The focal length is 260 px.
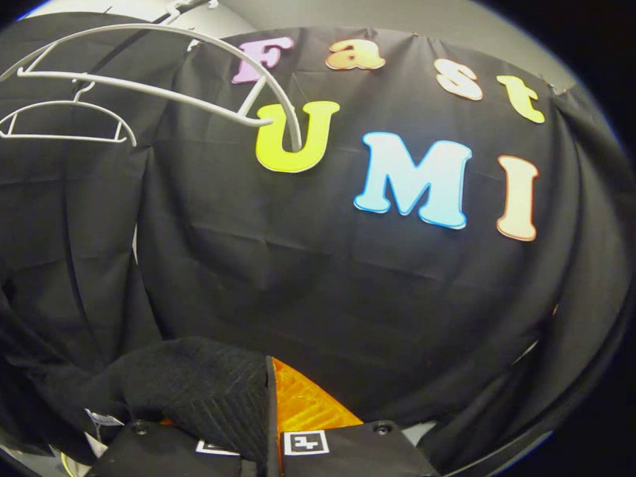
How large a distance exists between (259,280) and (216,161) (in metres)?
0.537

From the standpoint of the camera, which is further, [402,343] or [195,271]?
[195,271]

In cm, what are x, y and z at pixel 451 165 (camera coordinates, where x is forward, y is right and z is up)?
(67.9, 42.5, 25.4)

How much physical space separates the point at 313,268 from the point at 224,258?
33.4 cm

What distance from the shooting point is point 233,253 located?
0.856 meters

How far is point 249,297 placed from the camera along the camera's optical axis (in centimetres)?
85.9

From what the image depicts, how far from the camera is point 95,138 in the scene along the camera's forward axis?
2.179 feet

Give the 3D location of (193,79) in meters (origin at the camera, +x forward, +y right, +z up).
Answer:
(0.838, -0.506, 0.852)

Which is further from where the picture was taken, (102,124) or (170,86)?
(170,86)

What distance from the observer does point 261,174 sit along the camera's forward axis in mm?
833

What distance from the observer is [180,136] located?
846 mm

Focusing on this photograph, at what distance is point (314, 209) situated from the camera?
0.795m

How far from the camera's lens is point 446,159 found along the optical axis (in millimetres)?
683

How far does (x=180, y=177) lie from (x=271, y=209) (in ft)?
1.346

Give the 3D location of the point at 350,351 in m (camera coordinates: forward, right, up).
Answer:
(0.784, 0.129, -0.431)

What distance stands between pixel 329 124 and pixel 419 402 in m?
1.242

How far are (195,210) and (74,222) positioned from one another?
0.552 meters

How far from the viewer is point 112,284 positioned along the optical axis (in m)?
0.765

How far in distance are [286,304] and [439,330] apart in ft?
1.760

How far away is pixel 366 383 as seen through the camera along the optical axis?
787mm
